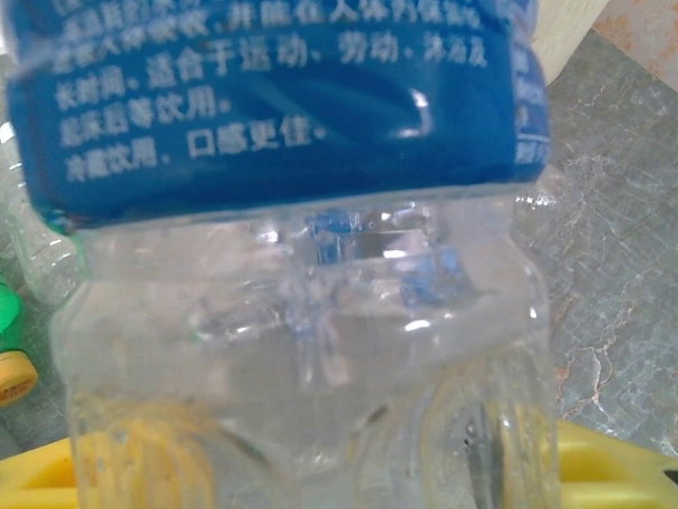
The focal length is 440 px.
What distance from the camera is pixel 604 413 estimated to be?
0.979 ft

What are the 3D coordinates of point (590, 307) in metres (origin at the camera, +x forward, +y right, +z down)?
(0.340, 0.195, 0.041)

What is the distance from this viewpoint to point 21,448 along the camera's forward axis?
0.266m

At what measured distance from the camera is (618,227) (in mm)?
382

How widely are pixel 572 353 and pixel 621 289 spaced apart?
7.7cm

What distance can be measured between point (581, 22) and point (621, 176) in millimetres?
145

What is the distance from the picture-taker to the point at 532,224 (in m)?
0.374

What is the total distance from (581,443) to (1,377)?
294 mm

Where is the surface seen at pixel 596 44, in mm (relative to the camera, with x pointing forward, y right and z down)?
(522, 305, -249)

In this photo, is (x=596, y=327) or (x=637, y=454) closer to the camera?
(x=637, y=454)

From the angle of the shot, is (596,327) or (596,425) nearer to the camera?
(596,425)

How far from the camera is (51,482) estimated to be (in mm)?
62

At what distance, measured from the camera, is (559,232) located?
37.5 cm

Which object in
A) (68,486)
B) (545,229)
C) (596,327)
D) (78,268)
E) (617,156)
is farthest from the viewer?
(617,156)

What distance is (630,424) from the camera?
29.6 centimetres

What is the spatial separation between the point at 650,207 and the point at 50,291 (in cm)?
49.1

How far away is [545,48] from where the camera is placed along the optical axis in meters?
0.407

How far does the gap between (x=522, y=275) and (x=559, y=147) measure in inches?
6.71

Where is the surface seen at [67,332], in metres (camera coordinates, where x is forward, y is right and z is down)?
(0.298, -0.187, 0.053)

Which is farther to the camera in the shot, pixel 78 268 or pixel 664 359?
pixel 664 359

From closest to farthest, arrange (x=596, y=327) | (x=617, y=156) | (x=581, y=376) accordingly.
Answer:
(x=581, y=376) < (x=596, y=327) < (x=617, y=156)

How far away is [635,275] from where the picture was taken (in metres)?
0.358

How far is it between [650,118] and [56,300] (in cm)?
57.3
